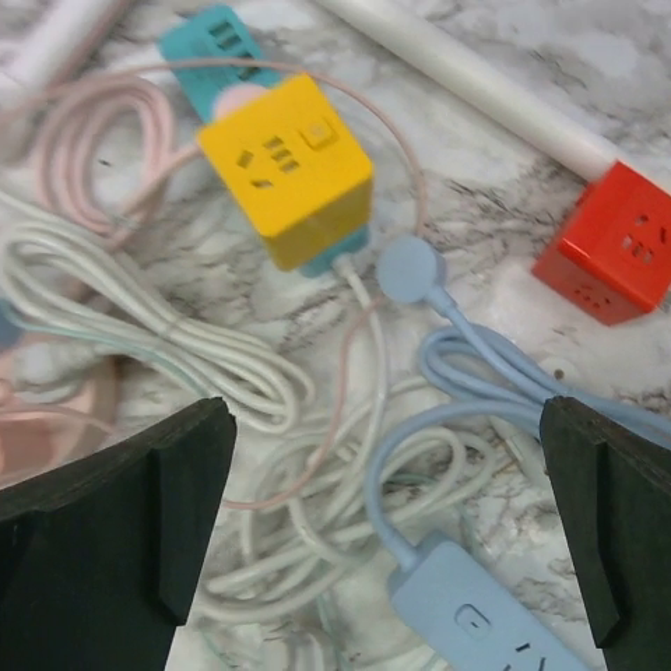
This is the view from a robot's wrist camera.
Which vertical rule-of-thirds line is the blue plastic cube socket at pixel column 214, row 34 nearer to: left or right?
left
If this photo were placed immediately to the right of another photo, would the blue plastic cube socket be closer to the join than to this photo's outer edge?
yes
